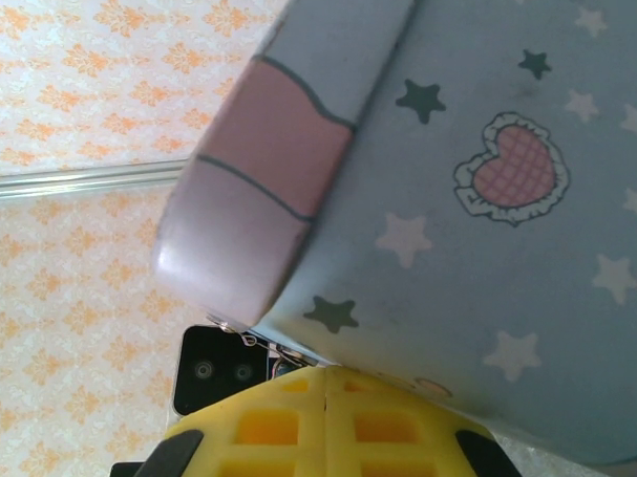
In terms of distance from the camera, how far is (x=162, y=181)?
31.91 inches

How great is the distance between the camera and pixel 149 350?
719mm

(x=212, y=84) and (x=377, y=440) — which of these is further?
(x=212, y=84)

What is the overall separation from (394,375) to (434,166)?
0.037 m

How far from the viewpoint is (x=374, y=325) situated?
6.2 centimetres

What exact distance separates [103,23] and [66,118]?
0.214 m

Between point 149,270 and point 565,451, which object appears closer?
point 565,451

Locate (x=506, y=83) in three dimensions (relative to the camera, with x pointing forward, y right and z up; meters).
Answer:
(0.060, 0.028, 0.023)

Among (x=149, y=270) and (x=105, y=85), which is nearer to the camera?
(x=105, y=85)

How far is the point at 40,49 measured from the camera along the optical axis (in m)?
0.512

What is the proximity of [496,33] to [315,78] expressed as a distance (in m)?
0.029

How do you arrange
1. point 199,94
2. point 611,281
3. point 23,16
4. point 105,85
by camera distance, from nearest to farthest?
point 611,281, point 23,16, point 105,85, point 199,94

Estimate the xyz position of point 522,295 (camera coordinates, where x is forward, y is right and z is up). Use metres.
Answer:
(0.059, 0.030, -0.008)

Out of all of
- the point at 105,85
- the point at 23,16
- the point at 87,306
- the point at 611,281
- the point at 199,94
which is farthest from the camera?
the point at 87,306

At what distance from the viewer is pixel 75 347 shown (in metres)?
0.705

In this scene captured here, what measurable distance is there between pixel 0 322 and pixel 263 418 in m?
0.828

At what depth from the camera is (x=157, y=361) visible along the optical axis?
715mm

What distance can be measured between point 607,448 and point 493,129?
53mm

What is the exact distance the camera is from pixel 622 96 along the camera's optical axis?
6.0 centimetres

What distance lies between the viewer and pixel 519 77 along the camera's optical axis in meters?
0.060

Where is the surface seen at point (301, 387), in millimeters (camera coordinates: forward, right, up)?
(81, -3, -29)

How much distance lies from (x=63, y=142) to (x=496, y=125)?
794 millimetres

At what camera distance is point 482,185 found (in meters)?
0.060
